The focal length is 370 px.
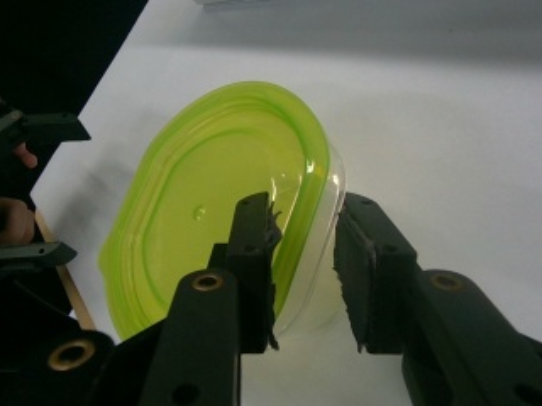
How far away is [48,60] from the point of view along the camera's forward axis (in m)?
1.03

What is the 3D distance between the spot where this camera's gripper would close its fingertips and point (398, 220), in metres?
0.06

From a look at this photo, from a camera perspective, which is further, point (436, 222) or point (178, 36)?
point (178, 36)

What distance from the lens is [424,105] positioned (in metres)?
0.16

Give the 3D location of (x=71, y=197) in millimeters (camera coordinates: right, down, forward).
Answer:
(-196, -6, 362)

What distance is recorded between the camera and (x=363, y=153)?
172 millimetres

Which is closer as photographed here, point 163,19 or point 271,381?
point 271,381

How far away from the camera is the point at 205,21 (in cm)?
31.9

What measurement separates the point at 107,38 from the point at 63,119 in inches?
38.91

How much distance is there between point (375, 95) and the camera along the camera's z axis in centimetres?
17.9

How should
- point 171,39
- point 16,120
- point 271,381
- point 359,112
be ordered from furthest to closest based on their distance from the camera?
point 171,39 > point 16,120 > point 359,112 > point 271,381

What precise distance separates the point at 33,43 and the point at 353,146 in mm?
1151

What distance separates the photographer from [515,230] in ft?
0.40

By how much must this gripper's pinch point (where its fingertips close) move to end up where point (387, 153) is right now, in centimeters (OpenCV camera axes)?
(4.3, -2.9, 5.2)

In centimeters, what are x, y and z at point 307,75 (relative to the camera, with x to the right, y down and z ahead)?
(2.1, -7.4, 21.4)

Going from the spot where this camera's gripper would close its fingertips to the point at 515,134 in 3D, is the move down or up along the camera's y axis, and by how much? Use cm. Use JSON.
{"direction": "up", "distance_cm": 3.2}

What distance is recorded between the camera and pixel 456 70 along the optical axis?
157mm

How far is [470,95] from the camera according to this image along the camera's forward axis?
0.15 metres

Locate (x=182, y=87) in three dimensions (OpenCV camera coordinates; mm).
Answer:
(-73, -96, 303)

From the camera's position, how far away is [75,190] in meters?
0.36

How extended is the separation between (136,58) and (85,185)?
0.481ft

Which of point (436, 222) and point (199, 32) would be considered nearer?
point (436, 222)

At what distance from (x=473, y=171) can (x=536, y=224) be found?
1.12 inches

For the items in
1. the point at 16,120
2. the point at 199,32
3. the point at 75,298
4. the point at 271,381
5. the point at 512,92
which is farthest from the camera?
the point at 199,32

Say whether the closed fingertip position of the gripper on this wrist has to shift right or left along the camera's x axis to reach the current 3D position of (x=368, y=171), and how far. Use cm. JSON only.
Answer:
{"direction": "right", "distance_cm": 3.5}

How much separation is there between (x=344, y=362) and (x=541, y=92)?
125 millimetres
